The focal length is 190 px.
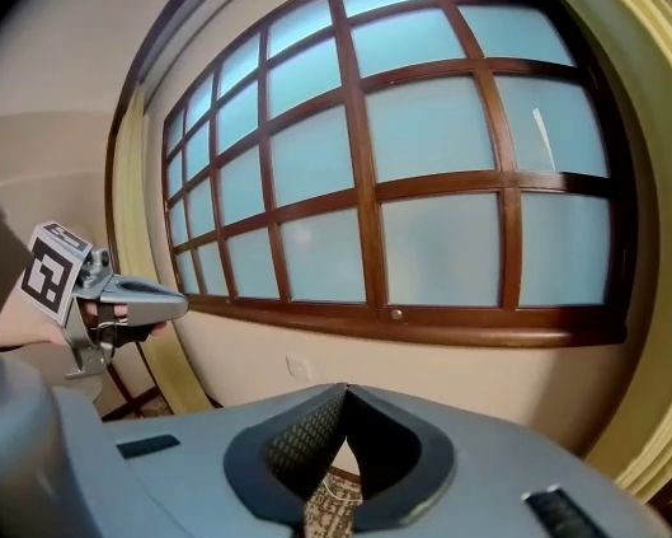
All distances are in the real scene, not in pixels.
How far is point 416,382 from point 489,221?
0.37 meters

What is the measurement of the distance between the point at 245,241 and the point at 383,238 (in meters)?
0.43

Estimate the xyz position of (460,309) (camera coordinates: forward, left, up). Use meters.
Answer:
(0.315, -0.236, -0.075)

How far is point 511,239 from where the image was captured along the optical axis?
25.2 centimetres

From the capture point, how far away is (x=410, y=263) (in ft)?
1.16

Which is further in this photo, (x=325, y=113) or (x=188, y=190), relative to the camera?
(x=188, y=190)

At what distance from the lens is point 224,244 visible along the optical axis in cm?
64.1

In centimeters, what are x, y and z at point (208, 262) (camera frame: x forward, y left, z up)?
(73.2, 53.3, 3.3)

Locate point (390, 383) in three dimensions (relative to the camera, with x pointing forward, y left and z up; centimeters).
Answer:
(40.9, -13.1, -28.0)

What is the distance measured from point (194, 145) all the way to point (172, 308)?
85.1cm

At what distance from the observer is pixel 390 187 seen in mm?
341

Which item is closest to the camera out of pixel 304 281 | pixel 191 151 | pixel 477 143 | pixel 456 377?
pixel 477 143

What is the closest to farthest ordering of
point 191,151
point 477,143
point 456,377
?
point 477,143 → point 456,377 → point 191,151

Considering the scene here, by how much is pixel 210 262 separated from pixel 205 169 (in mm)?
368

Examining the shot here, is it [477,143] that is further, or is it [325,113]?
[325,113]

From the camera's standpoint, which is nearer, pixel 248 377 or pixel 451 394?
pixel 451 394

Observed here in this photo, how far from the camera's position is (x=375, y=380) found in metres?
0.43

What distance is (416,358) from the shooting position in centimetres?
36.7

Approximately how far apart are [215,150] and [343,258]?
63.1 cm

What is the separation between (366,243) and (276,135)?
375 mm

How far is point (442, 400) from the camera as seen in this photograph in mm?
347

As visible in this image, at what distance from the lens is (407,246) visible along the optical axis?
35.1cm

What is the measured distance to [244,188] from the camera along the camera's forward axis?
21.14 inches
